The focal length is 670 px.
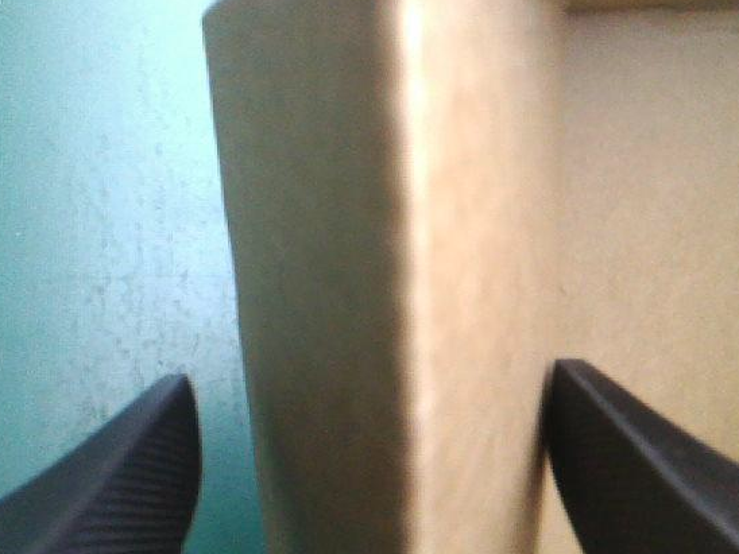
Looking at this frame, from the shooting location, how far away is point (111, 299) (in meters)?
0.32

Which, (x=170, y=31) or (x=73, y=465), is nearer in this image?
(x=73, y=465)

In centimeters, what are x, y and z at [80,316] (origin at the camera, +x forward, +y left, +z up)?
(31.7, 13.6, -1.8)

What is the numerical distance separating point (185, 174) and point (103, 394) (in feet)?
0.40

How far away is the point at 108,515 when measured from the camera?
8.5 cm

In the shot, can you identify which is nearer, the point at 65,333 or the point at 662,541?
the point at 662,541

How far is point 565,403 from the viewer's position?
0.11 meters

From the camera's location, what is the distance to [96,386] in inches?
12.16

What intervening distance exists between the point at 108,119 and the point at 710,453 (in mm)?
341

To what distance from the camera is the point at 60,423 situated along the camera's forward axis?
29.9 cm

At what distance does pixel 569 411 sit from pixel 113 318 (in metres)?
0.26

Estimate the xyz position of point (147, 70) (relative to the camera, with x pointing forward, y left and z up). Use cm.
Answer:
(37.1, 12.5, 11.7)

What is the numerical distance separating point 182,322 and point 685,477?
0.925ft

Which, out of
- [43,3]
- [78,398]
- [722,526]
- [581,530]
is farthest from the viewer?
[43,3]

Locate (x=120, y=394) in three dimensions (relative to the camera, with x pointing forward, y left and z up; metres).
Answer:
(0.311, 0.114, -0.054)

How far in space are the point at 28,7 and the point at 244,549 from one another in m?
0.30

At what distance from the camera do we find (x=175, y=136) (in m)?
0.36

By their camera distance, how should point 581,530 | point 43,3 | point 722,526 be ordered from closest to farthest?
point 722,526
point 581,530
point 43,3

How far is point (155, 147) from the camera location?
0.36 meters

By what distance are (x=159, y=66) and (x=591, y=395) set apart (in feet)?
1.12

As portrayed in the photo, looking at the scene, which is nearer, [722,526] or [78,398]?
[722,526]

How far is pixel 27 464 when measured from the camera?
0.951 ft

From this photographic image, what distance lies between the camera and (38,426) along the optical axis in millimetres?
296
